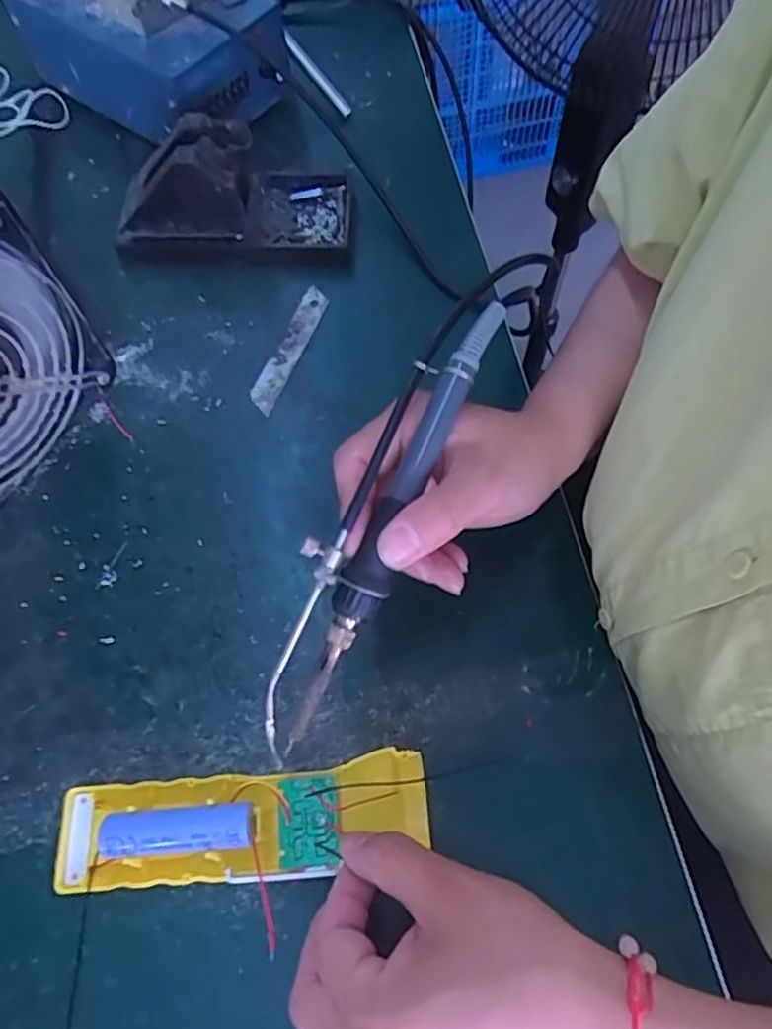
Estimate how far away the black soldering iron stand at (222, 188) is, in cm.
42.7
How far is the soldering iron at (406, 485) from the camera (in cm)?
26.6
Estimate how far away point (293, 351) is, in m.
0.410
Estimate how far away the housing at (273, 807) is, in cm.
28.0
